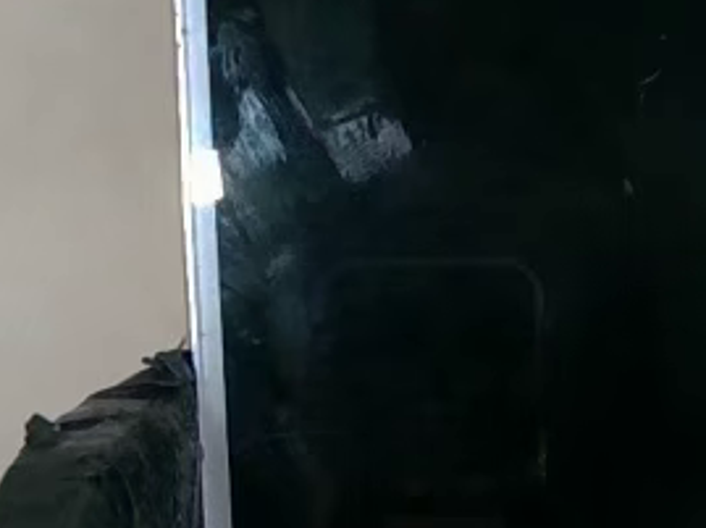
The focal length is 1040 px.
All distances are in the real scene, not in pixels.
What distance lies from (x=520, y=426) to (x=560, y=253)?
1.6 cm

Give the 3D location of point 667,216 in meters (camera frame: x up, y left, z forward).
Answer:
(0.004, -0.029, 0.094)

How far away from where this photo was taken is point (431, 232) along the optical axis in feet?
0.310

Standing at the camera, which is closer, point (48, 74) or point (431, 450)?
point (431, 450)

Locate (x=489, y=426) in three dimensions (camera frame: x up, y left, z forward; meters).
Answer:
(-0.015, -0.012, 0.093)

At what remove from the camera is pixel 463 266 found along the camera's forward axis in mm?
94

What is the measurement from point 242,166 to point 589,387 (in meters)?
0.037

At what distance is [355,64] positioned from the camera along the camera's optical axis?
0.316ft

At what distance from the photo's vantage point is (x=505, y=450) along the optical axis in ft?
0.303

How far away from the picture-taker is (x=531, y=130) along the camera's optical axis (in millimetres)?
94

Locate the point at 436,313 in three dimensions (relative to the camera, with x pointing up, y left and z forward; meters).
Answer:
(-0.005, -0.008, 0.094)

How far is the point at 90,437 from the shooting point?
80mm

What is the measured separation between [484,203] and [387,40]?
0.057 feet

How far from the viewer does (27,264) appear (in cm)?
11.7

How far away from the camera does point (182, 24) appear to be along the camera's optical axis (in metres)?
0.099

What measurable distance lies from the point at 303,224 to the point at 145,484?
0.029m

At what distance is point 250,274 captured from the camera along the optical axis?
96 mm

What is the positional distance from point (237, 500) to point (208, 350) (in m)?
0.014

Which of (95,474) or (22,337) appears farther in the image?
(22,337)
